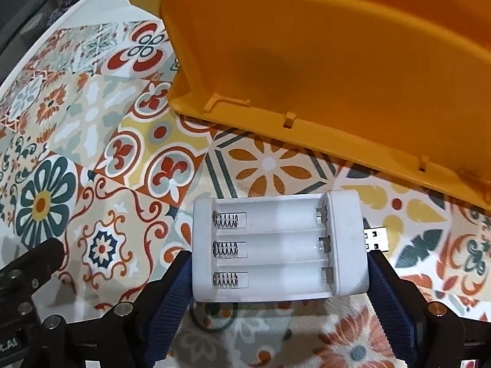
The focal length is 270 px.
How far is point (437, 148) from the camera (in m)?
0.15
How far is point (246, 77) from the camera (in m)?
0.15
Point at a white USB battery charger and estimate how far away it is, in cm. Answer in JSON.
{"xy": [287, 247], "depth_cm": 11.5}
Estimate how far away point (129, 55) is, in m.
0.24
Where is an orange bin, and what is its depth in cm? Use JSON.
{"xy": [394, 55], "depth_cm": 9.7}
